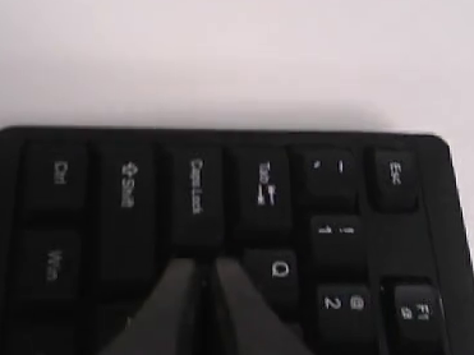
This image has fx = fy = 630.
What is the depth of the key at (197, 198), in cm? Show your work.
Real size ≈ 2.8 cm
Edge pixels: (195, 149), (199, 248)
Size in the image = √((199 − 195)² + (248 − 149)²) = 99 px
Depth = focal length × real size ÷ size in the image = 630 × 2.8 ÷ 99 = 17.8 cm
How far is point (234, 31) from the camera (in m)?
0.217
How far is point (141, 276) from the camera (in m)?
0.161
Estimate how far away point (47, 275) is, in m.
0.160
